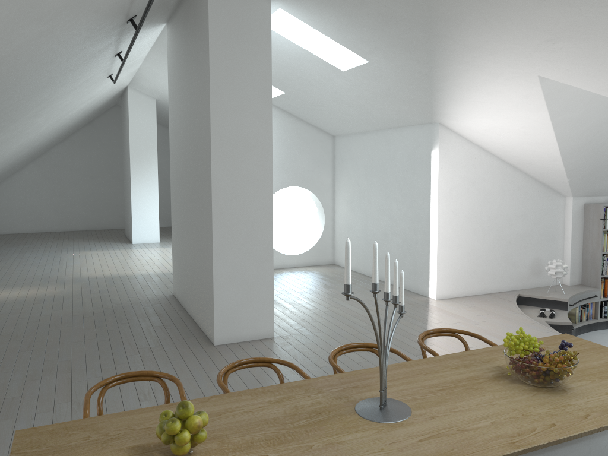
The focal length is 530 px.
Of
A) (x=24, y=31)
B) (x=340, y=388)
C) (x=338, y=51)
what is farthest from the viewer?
(x=338, y=51)

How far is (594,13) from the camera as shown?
4.05 metres

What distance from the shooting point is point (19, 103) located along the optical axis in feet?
20.5

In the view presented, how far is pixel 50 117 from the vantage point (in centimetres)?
944

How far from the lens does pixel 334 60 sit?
7.04 metres

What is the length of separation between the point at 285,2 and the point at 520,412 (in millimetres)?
4820

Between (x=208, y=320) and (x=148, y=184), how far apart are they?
880 centimetres

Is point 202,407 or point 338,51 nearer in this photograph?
point 202,407

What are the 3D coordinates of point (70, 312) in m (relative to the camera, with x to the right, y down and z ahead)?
(-3.20, 1.38, 7.21)

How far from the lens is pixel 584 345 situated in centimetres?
338

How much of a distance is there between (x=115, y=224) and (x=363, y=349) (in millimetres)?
15559

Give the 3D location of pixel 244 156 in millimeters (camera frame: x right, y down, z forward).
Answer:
(-659, -615, 5809)

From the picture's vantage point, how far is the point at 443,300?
781 cm

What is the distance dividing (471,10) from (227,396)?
383 cm

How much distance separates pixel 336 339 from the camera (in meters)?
6.02

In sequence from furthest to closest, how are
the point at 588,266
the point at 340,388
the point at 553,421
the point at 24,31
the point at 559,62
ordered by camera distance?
1. the point at 588,266
2. the point at 559,62
3. the point at 24,31
4. the point at 340,388
5. the point at 553,421

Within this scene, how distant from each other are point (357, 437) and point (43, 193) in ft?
55.4

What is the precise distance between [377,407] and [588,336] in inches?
283

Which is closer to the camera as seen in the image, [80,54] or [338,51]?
[80,54]

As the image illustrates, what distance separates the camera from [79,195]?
17.2 metres

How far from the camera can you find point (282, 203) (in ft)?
58.2

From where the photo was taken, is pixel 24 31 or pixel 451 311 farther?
pixel 451 311

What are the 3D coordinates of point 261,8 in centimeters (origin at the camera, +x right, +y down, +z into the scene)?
(-47, -224, 577)
